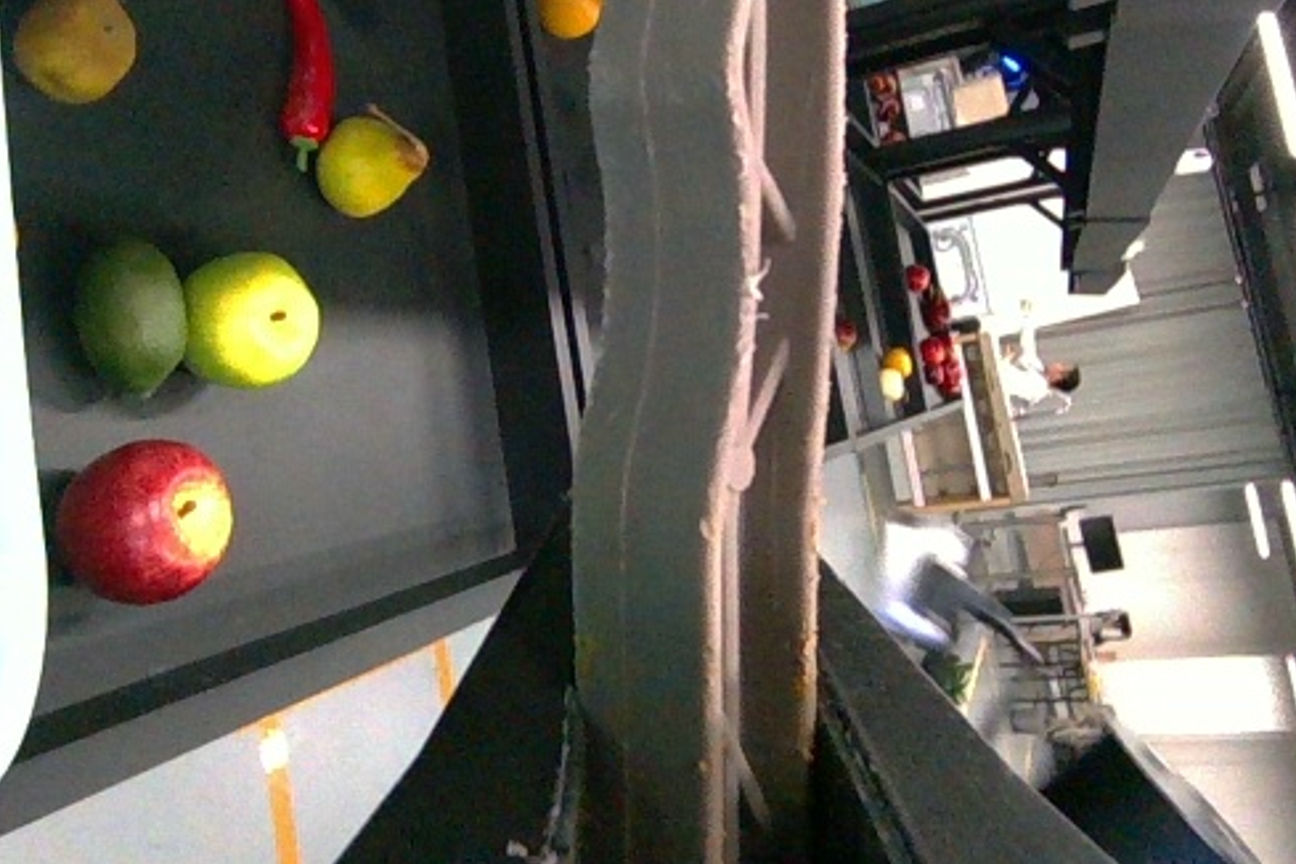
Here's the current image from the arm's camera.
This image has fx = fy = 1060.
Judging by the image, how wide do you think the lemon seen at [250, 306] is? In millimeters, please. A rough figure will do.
76 millimetres
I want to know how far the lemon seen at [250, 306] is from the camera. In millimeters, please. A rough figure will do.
591 millimetres
